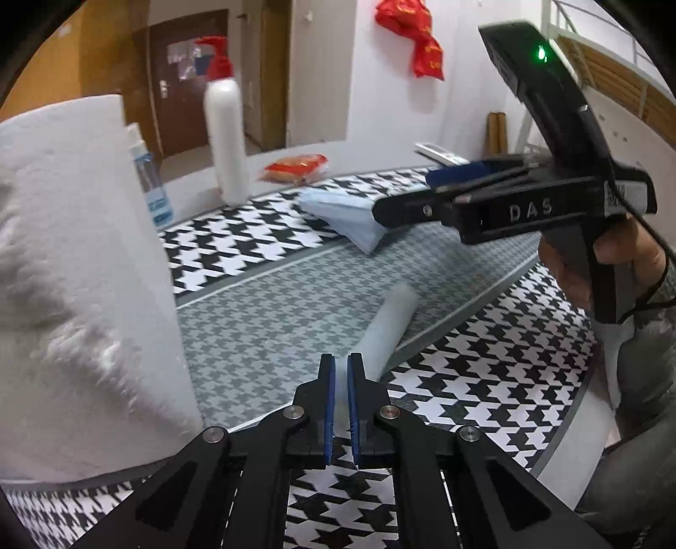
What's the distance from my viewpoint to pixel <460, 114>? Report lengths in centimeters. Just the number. 140.3
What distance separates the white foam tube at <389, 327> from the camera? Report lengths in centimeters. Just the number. 16.2
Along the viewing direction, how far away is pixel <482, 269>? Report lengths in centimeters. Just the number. 22.2
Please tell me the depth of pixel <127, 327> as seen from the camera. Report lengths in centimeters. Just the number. 7.3
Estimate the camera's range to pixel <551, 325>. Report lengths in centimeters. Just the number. 18.0
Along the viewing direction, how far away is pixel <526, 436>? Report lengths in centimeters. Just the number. 11.9
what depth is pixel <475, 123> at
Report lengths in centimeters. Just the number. 151.7
